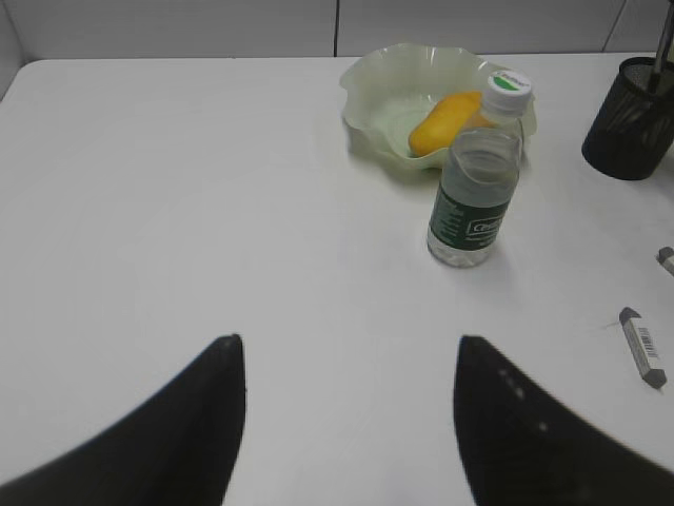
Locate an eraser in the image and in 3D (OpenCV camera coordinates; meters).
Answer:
[641, 346], at (0.231, 0.085, 0.397)

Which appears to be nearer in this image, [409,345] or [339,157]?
[409,345]

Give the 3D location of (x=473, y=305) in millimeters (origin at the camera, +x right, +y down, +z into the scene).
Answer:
(113, 59, 431)

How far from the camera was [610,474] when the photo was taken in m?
0.067

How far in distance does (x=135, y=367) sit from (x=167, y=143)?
0.867ft

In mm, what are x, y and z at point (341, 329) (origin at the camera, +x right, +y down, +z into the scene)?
(4, 75, 407)

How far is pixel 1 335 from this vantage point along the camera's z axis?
389mm

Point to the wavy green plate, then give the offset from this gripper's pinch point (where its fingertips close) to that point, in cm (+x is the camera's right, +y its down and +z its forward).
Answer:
(376,82), offset (4.3, -21.1, 48.4)

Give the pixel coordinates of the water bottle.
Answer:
[475,200]

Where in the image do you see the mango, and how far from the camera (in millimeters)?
(442, 117), 529 millimeters

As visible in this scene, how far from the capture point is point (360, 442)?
13.73 inches

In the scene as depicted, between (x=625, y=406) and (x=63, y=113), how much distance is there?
23.95 inches

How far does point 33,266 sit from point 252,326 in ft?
0.635

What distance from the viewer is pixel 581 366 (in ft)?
1.307

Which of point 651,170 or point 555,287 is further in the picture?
point 651,170

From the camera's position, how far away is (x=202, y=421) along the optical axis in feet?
0.293

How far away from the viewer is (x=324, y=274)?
0.444m

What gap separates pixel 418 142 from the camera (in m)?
0.528

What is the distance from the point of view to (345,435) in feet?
1.151

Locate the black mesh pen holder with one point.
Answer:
(629, 135)

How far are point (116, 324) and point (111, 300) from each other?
2.4 centimetres

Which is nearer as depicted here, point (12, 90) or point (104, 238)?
point (104, 238)
